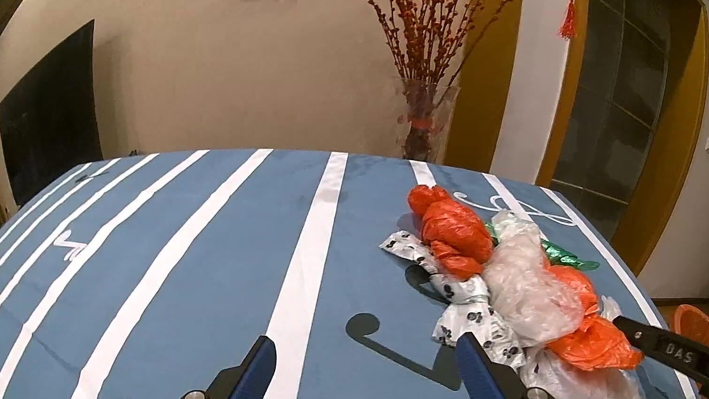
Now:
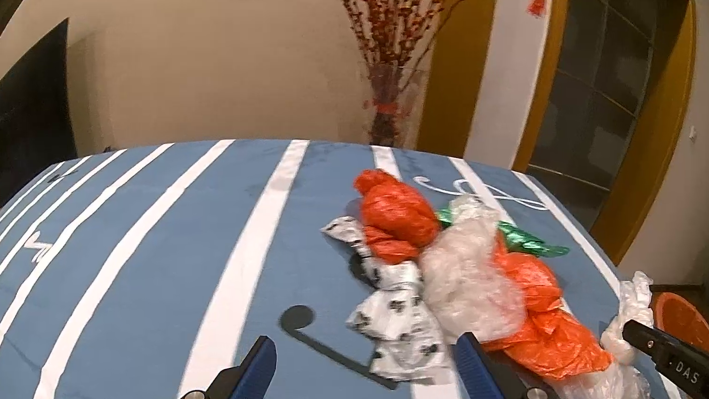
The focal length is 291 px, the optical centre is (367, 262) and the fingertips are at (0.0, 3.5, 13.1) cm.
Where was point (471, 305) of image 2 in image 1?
[537, 310]
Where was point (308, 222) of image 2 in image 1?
[361, 236]
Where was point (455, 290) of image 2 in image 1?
[522, 299]
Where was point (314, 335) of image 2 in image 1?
[381, 341]
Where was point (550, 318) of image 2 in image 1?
[586, 321]
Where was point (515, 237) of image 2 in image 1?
[552, 252]
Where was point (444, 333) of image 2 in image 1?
[518, 337]
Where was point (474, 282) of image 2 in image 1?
[536, 290]
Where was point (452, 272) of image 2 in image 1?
[517, 282]
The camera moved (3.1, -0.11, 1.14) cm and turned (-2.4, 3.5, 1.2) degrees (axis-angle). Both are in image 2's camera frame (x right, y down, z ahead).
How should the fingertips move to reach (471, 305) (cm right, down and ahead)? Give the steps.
In image 1: (537, 310)
Lens distortion: too large to triangulate
Depth by eye ≈ 16.3 cm
Right of the camera ≈ 6.1 cm
Down from the camera ≈ 2.5 cm
From the fingertips = (right, down, depth) - fingertips = (6.1, 2.5, 16.3) - (0.0, 3.5, 13.1) = (6.1, -1.0, 3.2) cm
Between the fingers? no
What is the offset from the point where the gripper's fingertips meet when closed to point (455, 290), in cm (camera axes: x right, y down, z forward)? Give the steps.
In image 1: (522, 299)
Lens distortion: too large to triangulate
Depth by eye ≈ 17.3 cm
Right of the camera ≈ 5.4 cm
Down from the camera ≈ 1.7 cm
From the fingertips = (right, down, depth) - fingertips = (5.4, 1.7, 17.3) - (0.0, 3.5, 13.1) = (5.4, -1.8, 4.2) cm
Between the fingers? no
